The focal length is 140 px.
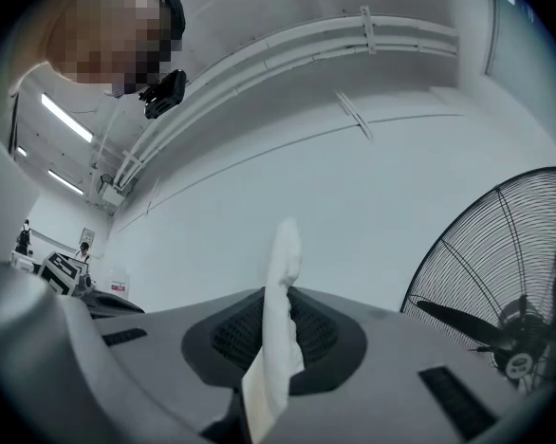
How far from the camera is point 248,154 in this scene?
3.341ft

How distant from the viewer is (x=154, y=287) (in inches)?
36.38

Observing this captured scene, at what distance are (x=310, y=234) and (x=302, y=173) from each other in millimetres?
349

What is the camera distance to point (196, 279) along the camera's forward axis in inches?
30.03

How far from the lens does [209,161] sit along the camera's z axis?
1.253 meters

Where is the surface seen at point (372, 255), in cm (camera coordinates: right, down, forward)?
(35.4, 12.7, 47.4)

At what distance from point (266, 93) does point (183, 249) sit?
6.475ft

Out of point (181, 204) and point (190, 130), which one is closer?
point (181, 204)

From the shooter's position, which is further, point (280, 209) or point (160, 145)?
point (160, 145)

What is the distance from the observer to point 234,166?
1024 mm

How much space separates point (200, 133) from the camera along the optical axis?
69.03 inches

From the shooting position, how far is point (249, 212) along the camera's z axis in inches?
30.87

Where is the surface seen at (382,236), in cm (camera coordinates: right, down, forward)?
(40.4, 5.8, 48.0)

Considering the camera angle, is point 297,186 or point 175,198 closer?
point 297,186

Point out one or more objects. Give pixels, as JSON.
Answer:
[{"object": "cushion", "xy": [285, 255]}]

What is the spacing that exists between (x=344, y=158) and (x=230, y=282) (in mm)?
864

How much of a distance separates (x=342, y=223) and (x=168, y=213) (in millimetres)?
1509

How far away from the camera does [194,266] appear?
0.809 metres
